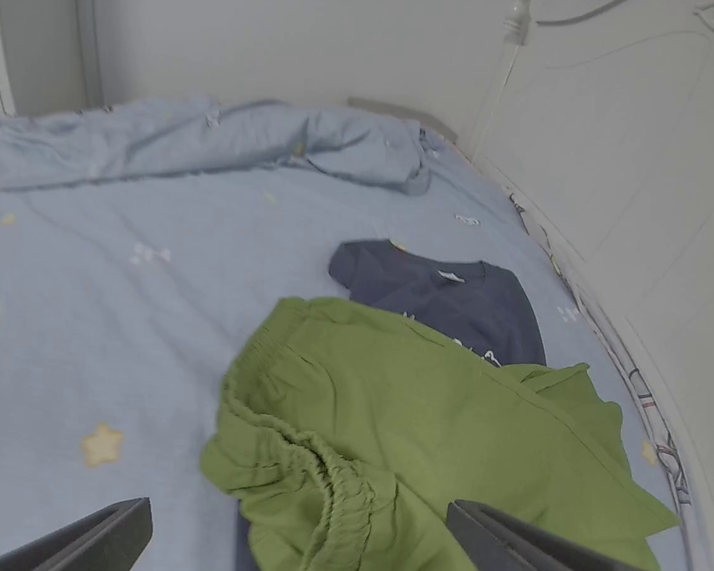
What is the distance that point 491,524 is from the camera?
0.07 m

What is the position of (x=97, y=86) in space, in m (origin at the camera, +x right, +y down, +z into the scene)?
(-1.102, -0.977, 1.096)

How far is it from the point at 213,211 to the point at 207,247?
0.09 metres

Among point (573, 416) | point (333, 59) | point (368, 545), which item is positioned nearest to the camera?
point (368, 545)

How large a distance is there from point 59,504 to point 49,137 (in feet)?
2.29

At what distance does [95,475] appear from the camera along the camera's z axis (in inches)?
6.08

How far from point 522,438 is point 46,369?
1.342 feet

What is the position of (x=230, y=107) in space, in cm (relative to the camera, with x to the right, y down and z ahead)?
(-25.0, -38.8, 62.7)

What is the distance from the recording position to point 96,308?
26.3cm

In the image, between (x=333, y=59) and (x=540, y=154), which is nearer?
(x=540, y=154)

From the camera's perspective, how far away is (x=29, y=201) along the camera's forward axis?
0.38 metres

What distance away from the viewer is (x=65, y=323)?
238mm

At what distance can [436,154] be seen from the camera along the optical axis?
0.87 metres

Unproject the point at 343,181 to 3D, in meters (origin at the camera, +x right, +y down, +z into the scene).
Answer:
(-0.022, -0.197, 0.621)

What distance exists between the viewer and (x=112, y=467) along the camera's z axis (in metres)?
0.16

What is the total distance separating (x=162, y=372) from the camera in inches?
9.28

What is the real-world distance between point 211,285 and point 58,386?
0.604 feet

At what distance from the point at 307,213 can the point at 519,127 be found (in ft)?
2.17

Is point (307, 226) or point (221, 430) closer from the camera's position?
point (221, 430)

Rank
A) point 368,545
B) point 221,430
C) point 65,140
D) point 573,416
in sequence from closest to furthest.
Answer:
1. point 368,545
2. point 221,430
3. point 573,416
4. point 65,140

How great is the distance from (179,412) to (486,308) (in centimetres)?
35.1

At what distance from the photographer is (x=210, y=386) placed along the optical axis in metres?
0.24

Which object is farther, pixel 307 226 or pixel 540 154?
pixel 540 154
